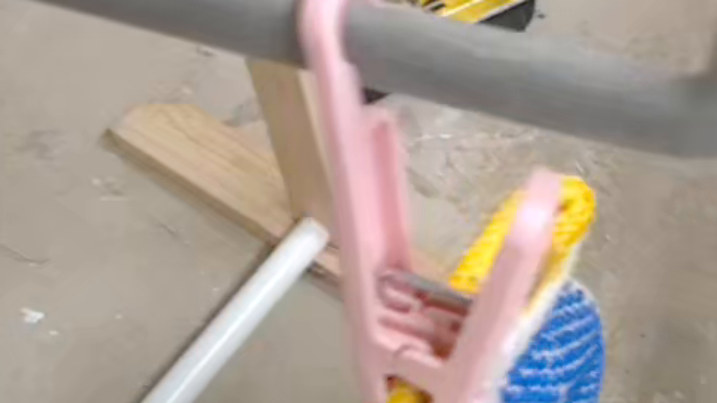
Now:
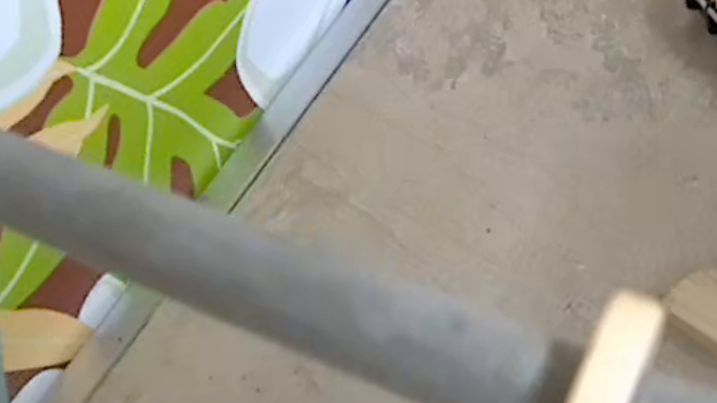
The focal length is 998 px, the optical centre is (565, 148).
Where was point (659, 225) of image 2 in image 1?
[128, 71]
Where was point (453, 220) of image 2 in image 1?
out of view
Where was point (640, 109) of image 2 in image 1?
out of view
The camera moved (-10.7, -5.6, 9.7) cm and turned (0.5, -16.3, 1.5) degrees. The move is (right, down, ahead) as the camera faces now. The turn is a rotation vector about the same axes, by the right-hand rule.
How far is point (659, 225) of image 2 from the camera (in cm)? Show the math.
In image 1: (128, 71)
Lens distortion: small
Without the rotation = (128, 71) rotated by (-0.5, 16.3, -1.5) degrees = (435, 92)
Shift in x = 435 − 659 = -224 px
Pixels from centre = 435 − 565 = -130 px
Depth = (focal length × move right − pixels from centre × move ahead) ÷ shift = (998 × (-10.7) − (-130) × 9.7) ÷ (-224) = (-10678.6 − (-1261)) ÷ (-224) = -9417.6 ÷ (-224) = 42.0 cm
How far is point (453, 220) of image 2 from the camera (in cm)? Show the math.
In image 1: out of view, so can't triangulate
Depth ≈ 44.0 cm
